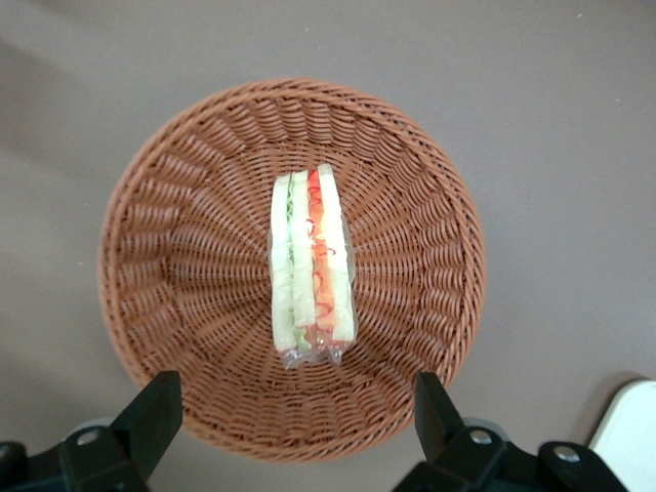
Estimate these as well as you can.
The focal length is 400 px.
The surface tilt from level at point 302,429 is 52 deg.
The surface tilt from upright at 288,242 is 55 deg.
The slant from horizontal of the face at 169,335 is 56 deg.
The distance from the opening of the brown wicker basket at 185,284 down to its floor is 5 cm.
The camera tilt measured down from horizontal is 87 deg.
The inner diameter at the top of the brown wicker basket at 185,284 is 27 cm.
